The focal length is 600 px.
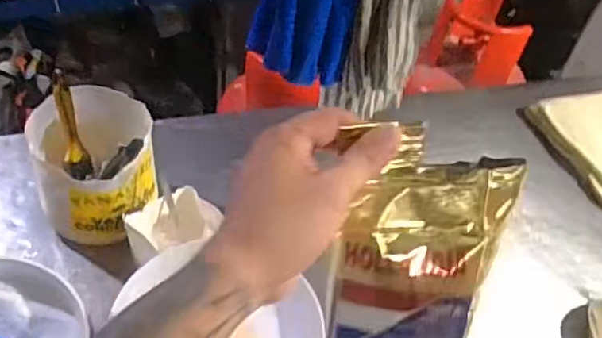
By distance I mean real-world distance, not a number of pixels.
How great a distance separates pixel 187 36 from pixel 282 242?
4.895 feet

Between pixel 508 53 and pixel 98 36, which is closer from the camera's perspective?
pixel 508 53

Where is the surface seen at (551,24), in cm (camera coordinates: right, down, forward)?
(77.6, -44.9, 193.9)

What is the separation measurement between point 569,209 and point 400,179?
0.639 metres

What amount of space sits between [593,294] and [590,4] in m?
1.276

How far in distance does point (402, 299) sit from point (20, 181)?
627 mm

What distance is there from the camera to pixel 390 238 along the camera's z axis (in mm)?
373

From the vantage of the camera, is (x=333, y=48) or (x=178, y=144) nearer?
(x=333, y=48)

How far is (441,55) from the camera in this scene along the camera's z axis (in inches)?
50.96

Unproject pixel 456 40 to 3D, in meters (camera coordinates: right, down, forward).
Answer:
(0.328, -0.273, 1.310)

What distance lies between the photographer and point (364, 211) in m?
0.373

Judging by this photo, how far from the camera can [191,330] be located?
0.294 metres

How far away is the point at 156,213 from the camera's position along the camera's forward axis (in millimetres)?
709

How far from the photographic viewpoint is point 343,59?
2.131 ft

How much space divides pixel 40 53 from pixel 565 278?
1.557 metres

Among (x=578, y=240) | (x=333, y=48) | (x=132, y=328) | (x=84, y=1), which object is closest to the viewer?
(x=132, y=328)

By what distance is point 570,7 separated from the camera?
1.880m

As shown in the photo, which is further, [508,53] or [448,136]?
[508,53]

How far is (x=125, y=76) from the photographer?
5.796ft

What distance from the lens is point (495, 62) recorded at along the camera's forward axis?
1245mm

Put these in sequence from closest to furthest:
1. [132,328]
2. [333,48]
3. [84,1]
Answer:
[132,328]
[333,48]
[84,1]

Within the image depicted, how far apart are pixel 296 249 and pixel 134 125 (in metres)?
0.511

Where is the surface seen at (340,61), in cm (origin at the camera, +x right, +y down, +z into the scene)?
(4.1, -11.4, 64.8)
